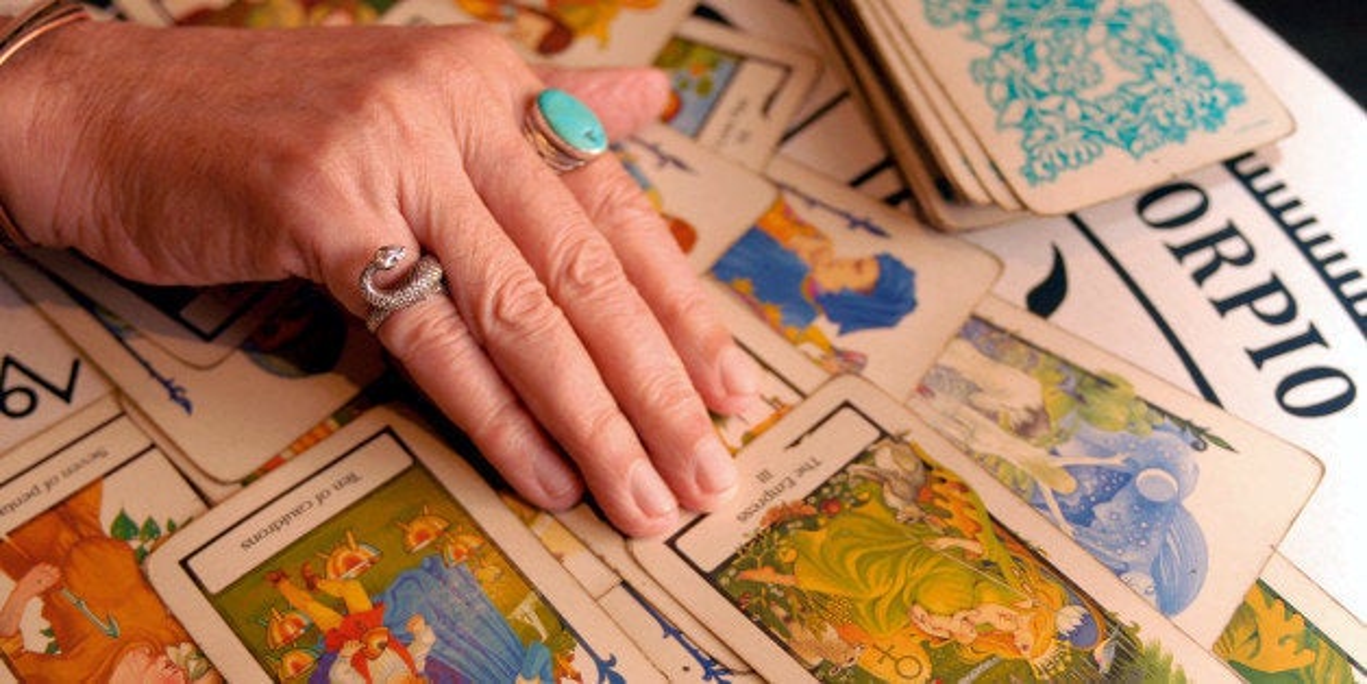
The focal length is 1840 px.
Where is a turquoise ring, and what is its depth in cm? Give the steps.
Pixel: (564, 129)
Endpoints: (534, 99), (593, 160)
Size in pixels = sqrt((593 - 534)**2 + (160 - 99)**2) = 85 px
Physical size ~ 2.1 cm
Depth = focal length * physical size / size in pixels = 1840 * 2.1 / 85 = 45.5 cm
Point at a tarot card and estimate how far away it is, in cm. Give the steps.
Pixel: (1117, 460)
Endpoints: (943, 351), (1265, 556)
Size in pixels = sqrt((1265 - 943)**2 + (556 - 351)**2) = 382 px
Physical size ~ 9.3 cm
Depth = focal length * physical size / size in pixels = 1840 * 9.3 / 382 = 44.8 cm
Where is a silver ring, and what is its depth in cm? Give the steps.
Pixel: (405, 290)
Endpoints: (366, 301), (438, 262)
Size in pixels = sqrt((438 - 366)**2 + (301 - 262)**2) = 82 px
Physical size ~ 1.9 cm
Depth = focal length * physical size / size in pixels = 1840 * 1.9 / 82 = 42.6 cm
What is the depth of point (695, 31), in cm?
53.2
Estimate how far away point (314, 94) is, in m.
0.441
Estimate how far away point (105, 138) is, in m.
0.440
